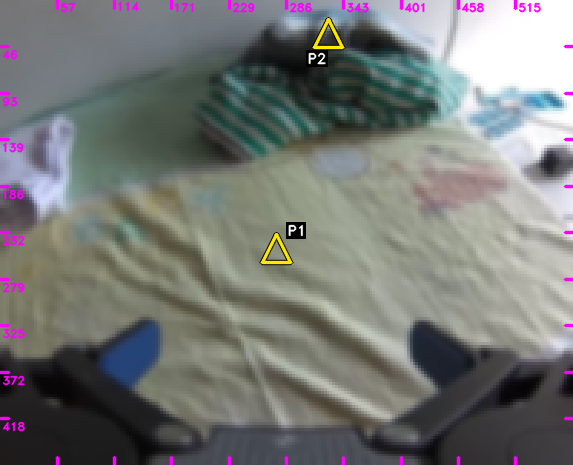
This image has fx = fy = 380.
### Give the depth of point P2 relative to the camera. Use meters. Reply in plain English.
It's roughly 0.424 m from the lens.

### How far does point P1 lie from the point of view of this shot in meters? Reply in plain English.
It's 0.337 m away.

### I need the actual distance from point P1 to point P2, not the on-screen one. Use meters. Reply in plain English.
Looks like 0.279 m.

